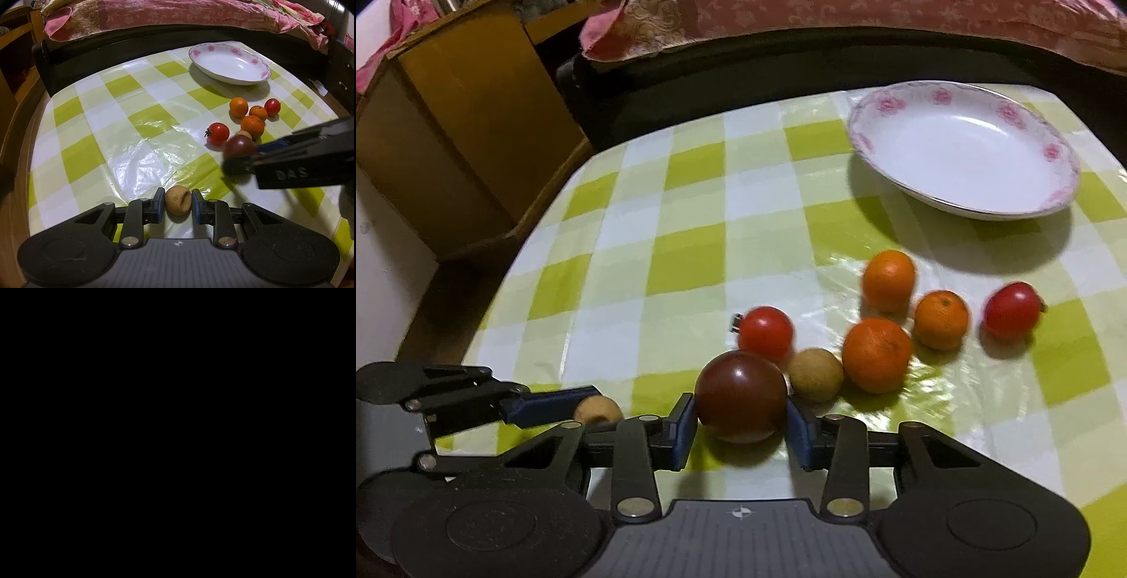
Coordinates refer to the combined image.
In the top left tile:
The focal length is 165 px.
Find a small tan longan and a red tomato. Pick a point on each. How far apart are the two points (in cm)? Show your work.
Small tan longan: pixel (178, 200), depth ≈ 14.5 cm
Red tomato: pixel (218, 133), depth ≈ 19.6 cm
Difference across the image ≈ 8.2 cm
Depth difference = 19.6 − 14.5 = 5.1 cm
Distance = √(difference across the image² + depth difference²) = √(8.2² + 5.1²) = 9.7 cm
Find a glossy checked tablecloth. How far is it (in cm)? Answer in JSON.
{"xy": [142, 137], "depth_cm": 20.9}
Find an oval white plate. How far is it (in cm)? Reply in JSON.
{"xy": [264, 74], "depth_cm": 28.8}
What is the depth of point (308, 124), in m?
0.247
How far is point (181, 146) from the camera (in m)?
0.205
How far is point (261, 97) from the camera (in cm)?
27.9
